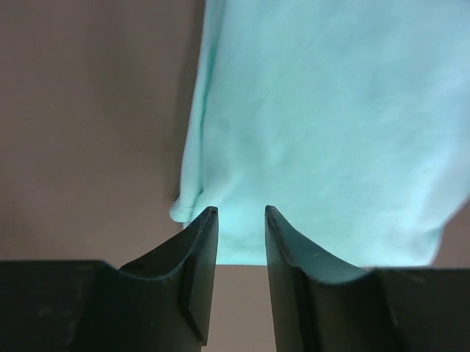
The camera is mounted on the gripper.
**Question:** Is the gripper's aim off the teal cloth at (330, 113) by no more than 30 mm?
1. No
2. Yes
**Answer:** 1

**Question:** How far in front of the end effector tip, along its axis, is the teal cloth?
1. 51 mm
2. 32 mm
3. 83 mm
4. 20 mm
**Answer:** 1

